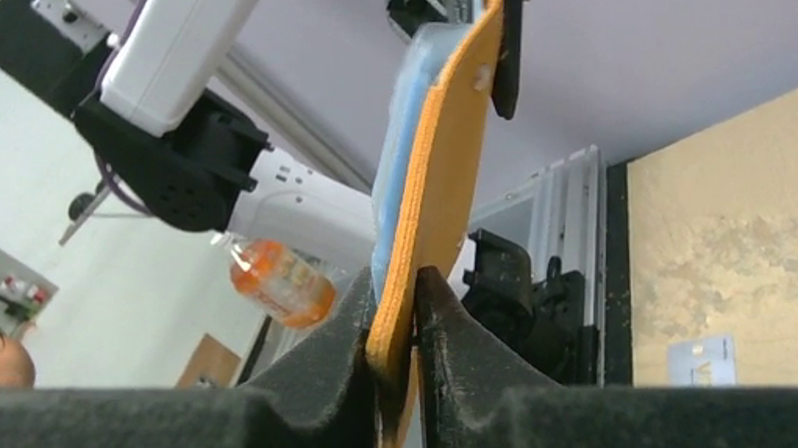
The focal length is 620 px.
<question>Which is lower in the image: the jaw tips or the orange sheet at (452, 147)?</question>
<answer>the jaw tips</answer>
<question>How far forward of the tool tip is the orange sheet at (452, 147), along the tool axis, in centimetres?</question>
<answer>1.3 cm</answer>
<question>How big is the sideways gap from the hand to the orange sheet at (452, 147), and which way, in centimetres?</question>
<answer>1.2 cm to the right</answer>
